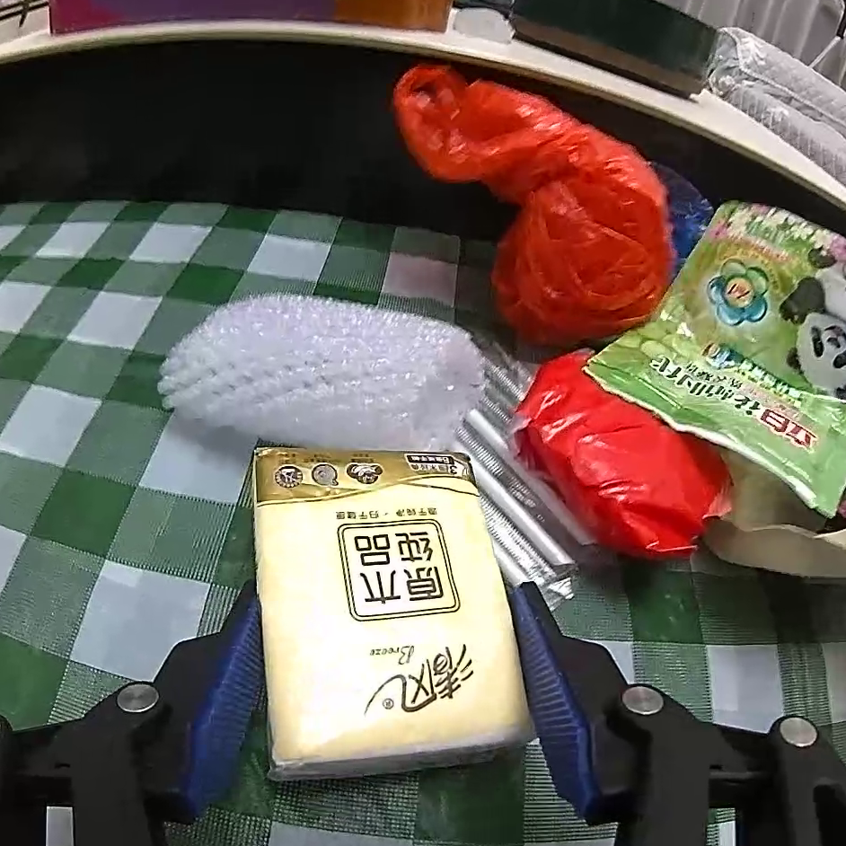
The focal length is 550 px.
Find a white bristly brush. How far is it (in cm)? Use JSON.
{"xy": [322, 367], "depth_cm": 14.1}
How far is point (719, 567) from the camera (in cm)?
16.5
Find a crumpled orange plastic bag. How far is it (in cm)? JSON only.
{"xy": [574, 228], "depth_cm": 17.1}
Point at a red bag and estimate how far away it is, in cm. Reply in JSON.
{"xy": [619, 471], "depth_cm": 14.4}
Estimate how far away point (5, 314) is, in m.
0.192
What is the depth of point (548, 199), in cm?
17.5
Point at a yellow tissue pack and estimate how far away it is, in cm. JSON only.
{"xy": [390, 605], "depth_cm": 10.6}
